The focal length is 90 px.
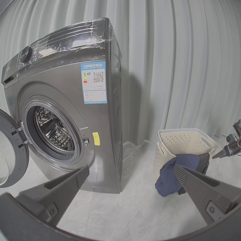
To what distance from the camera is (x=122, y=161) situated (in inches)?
30.52

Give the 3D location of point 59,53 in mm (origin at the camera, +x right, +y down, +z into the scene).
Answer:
(-170, -179, 187)

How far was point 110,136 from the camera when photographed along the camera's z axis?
0.962 ft

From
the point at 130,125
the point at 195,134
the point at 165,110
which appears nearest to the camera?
the point at 195,134

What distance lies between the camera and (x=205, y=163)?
35.3 centimetres

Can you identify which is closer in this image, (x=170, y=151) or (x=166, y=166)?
(x=166, y=166)

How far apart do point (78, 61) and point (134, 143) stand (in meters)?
0.901

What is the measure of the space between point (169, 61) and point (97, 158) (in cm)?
82.9

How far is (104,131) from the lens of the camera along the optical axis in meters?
0.286

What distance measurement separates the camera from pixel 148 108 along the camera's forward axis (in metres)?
0.853

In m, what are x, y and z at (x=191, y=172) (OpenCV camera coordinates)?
(0.065, 0.049, 0.061)

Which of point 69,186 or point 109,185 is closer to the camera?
point 69,186

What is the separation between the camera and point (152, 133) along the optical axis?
93.8cm

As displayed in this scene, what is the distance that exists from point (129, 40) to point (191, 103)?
83.0 cm

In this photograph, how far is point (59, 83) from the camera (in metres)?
0.231

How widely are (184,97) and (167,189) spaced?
74.2 cm

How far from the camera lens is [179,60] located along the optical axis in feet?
1.990
